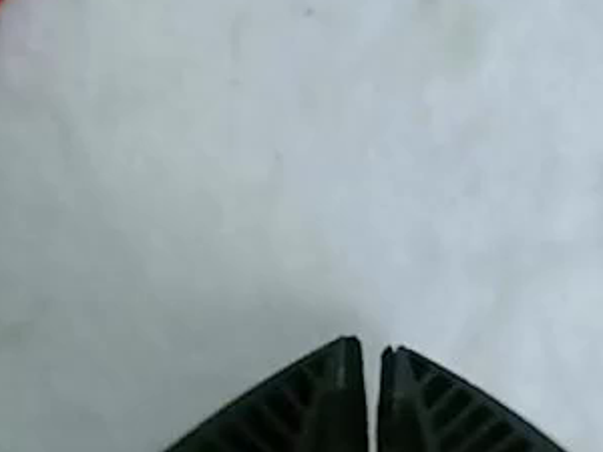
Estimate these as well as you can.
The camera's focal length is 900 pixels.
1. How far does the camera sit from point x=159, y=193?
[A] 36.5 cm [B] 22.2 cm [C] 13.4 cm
[C]
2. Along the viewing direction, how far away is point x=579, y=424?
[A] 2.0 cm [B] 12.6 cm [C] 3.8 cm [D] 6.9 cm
[B]
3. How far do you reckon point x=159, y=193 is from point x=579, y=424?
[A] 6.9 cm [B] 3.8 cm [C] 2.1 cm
[A]
